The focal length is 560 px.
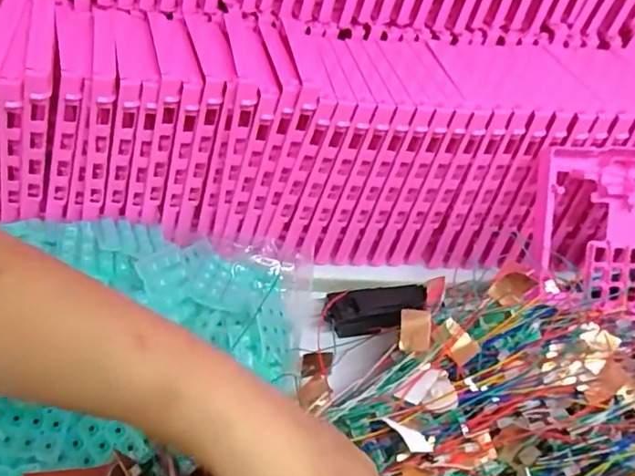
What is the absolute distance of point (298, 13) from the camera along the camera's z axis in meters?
0.52

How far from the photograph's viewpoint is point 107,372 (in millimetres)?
215

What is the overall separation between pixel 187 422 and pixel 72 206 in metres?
0.29

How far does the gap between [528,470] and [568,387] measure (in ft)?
0.19

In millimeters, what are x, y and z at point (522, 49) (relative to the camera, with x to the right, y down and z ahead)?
(189, -178, 565)

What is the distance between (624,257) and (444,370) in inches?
7.34

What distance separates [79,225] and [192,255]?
95mm

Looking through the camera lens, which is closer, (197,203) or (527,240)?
(197,203)

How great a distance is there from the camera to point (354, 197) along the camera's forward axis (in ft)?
1.59

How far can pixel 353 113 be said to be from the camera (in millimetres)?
427

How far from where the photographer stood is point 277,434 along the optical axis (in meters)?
0.23

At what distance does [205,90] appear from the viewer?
1.312 ft

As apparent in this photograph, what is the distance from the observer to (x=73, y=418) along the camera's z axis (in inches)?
14.23

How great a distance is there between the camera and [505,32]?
0.55 meters

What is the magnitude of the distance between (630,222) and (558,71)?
177 millimetres

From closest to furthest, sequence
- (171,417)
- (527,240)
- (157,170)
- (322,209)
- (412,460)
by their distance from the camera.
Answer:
(171,417)
(412,460)
(157,170)
(322,209)
(527,240)

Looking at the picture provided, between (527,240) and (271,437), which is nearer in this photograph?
(271,437)

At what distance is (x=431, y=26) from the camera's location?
0.54 m

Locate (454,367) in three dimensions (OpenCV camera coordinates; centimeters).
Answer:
(9.4, 9.2, 42.1)

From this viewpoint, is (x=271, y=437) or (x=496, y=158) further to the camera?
(x=496, y=158)

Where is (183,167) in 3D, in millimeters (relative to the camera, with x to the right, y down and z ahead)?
(-110, -58, 445)

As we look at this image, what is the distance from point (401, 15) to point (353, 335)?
29.3 centimetres

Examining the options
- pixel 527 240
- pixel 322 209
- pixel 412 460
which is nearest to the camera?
pixel 412 460
